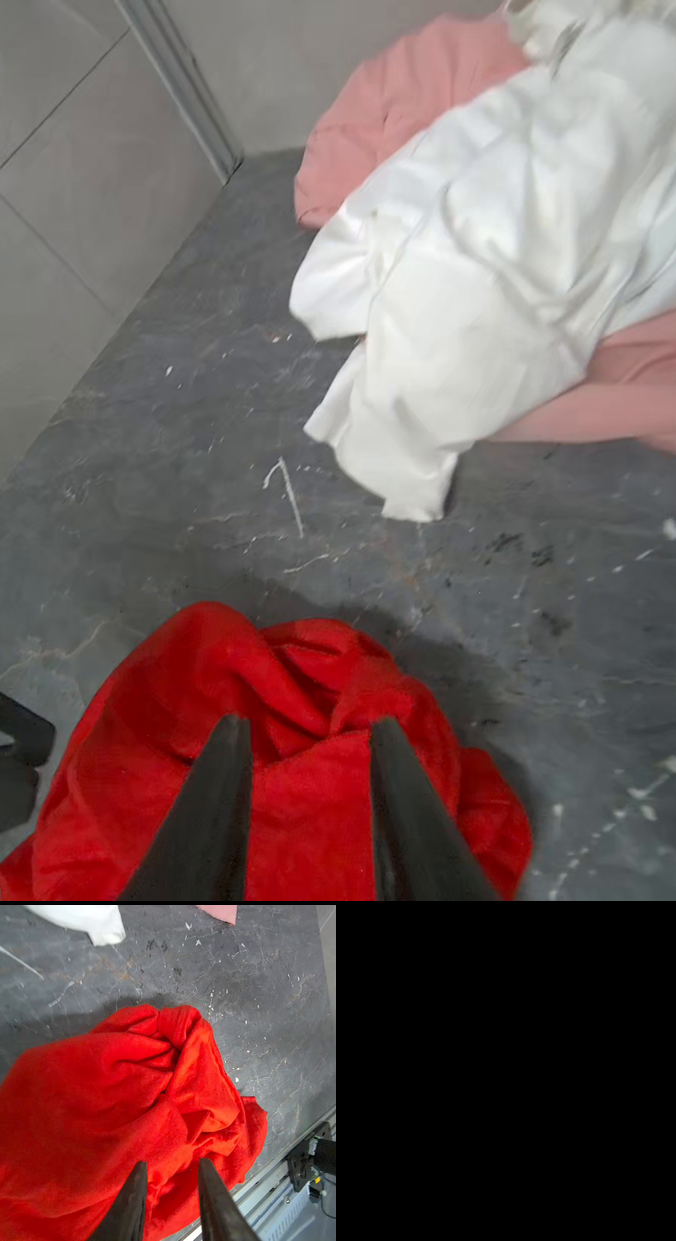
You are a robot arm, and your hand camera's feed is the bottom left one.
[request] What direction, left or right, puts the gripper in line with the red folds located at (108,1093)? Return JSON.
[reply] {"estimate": "left"}
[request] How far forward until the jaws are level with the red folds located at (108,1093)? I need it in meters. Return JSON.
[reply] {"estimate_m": 0.063}
